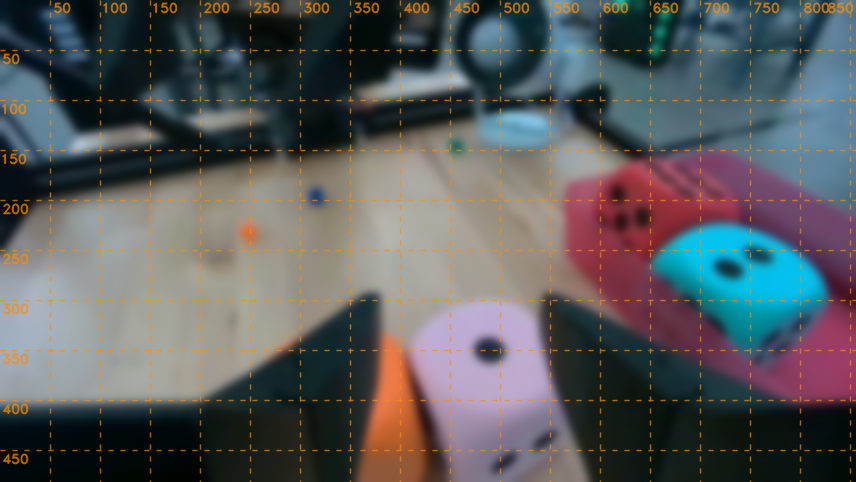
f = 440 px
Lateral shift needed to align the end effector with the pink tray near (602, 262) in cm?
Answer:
right by 13.1
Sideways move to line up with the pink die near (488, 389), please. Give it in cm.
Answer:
right by 2.1
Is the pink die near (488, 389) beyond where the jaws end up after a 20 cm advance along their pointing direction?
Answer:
no
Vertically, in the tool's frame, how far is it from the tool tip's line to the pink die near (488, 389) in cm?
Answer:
down by 9.2
